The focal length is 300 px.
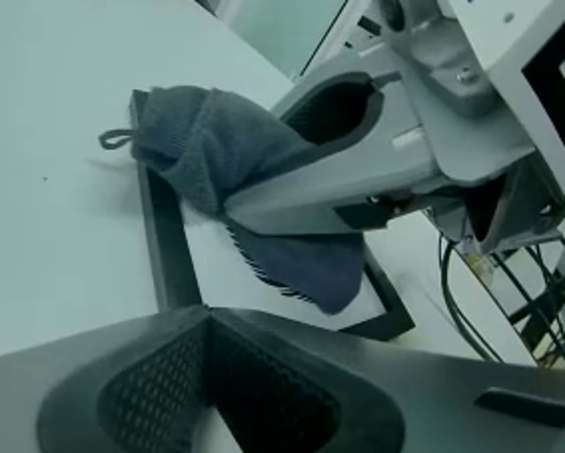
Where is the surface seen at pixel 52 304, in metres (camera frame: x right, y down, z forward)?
(-0.078, 0.031, 0.088)

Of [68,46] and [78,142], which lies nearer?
[78,142]

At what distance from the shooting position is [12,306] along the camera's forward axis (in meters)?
0.08

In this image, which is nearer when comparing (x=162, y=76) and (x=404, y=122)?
(x=404, y=122)

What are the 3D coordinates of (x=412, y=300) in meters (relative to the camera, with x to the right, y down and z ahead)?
(0.101, 0.059, 0.241)

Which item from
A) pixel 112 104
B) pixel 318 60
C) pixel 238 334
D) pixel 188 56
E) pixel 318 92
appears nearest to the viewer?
pixel 238 334

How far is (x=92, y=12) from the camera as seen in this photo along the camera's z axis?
0.840ft

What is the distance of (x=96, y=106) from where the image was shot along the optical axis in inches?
6.39

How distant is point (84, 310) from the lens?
94mm

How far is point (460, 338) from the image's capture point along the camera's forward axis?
0.826ft

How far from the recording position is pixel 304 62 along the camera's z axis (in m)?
2.02

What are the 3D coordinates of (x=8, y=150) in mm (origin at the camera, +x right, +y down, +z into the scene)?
(-132, -32, 106)

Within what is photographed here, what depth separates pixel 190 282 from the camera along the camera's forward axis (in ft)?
0.40

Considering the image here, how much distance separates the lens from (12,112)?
0.12m

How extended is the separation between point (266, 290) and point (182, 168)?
2.74 inches

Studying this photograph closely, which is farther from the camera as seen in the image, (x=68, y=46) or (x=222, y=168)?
(x=68, y=46)

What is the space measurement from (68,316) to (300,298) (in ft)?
0.35

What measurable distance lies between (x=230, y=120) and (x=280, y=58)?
92.07 inches

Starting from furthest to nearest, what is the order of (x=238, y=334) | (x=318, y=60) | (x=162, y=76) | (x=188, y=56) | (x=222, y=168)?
(x=318, y=60)
(x=188, y=56)
(x=162, y=76)
(x=222, y=168)
(x=238, y=334)

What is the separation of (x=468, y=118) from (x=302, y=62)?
225.9 centimetres

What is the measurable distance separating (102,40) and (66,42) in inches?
1.71

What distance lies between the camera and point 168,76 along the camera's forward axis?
0.798ft

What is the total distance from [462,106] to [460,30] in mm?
30
